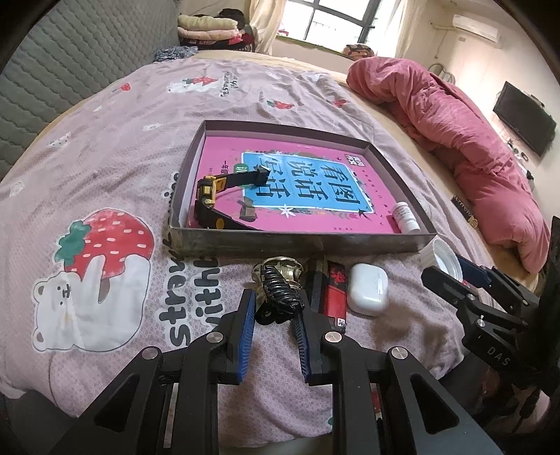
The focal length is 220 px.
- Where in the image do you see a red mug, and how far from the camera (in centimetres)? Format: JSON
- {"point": null, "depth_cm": null}
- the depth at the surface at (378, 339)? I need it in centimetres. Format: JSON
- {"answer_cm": 17.0}
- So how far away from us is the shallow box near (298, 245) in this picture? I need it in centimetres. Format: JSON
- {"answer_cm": 19.1}
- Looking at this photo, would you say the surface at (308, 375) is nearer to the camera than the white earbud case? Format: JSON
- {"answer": true}
